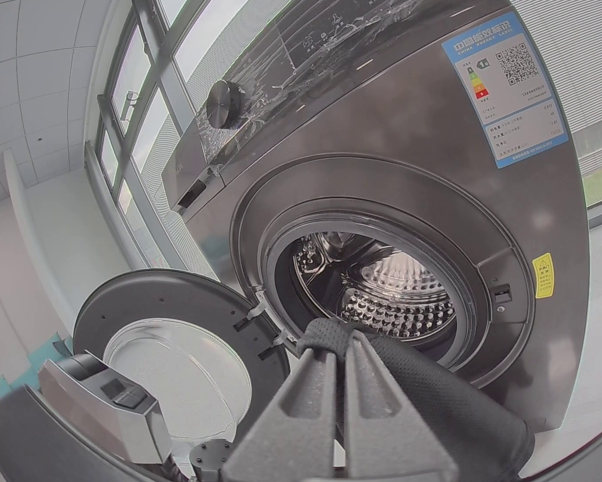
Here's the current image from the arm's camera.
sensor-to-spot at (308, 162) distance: 236 millimetres.
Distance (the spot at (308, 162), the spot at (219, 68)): 1411 millimetres.
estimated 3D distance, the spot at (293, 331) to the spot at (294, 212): 264 millimetres.
